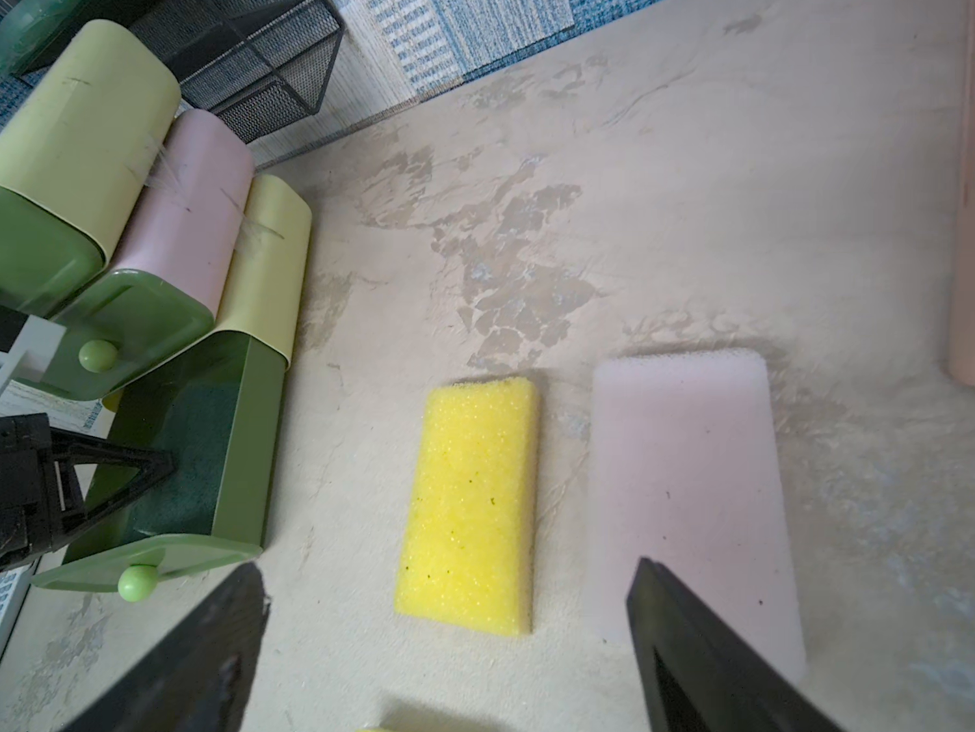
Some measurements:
Distance the end effector must still advance to come level with the sponge near column 466, row 563 (inches)? Number only. 3.4
Is my end effector aligned on the sponge near column 466, row 563 inside 2 inches? (yes/no) no
